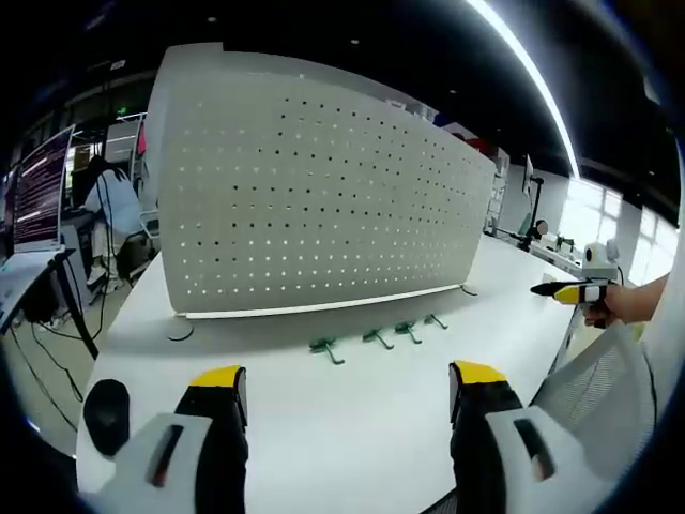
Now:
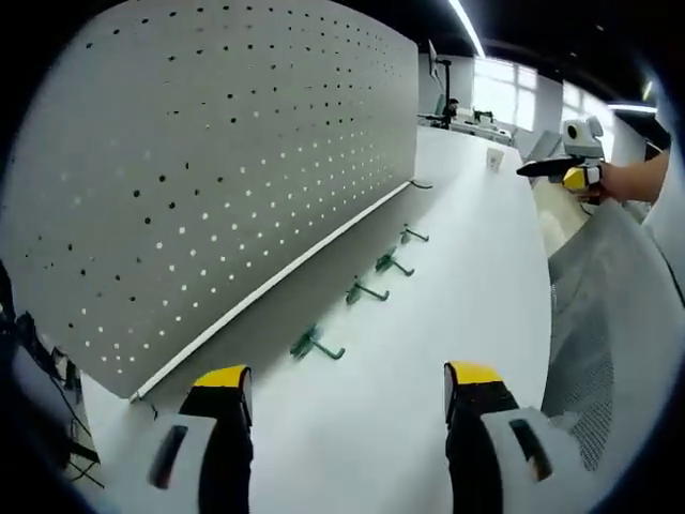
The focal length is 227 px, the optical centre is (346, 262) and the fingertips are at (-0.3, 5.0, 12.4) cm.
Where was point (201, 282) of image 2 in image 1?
[263, 279]
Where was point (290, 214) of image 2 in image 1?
[342, 270]
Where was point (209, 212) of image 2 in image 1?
[288, 240]
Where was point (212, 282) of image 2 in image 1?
[269, 283]
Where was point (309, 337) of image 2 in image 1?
[327, 344]
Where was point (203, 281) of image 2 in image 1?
[264, 279]
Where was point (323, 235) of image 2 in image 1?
[364, 296]
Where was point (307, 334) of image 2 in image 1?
[327, 342]
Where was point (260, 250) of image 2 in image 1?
[310, 282]
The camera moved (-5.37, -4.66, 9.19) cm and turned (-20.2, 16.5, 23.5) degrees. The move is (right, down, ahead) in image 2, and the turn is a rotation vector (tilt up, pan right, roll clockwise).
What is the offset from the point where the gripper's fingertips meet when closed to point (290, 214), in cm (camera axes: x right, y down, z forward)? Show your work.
In image 1: (342, 270)
Lens distortion: too large to triangulate
Depth by eye ≈ 26.9 cm
Right of the camera ≈ -6.9 cm
Down from the camera ≈ -5.8 cm
Offset = (right, down, depth) − fingertips = (-6.9, -5.8, 26.9) − (-0.3, 5.0, 12.4) = (-6.6, -10.8, 14.5) cm
Between the fingers? no
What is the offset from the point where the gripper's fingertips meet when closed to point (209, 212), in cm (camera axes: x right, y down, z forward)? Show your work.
In image 1: (288, 240)
Lens distortion: too large to triangulate
Depth by eye ≈ 18.0 cm
Right of the camera ≈ -12.8 cm
Down from the camera ≈ -4.6 cm
Offset = (right, down, depth) − fingertips = (-12.8, -4.6, 18.0) − (-0.3, 5.0, 12.4) = (-12.5, -9.6, 5.6) cm
Between the fingers? no
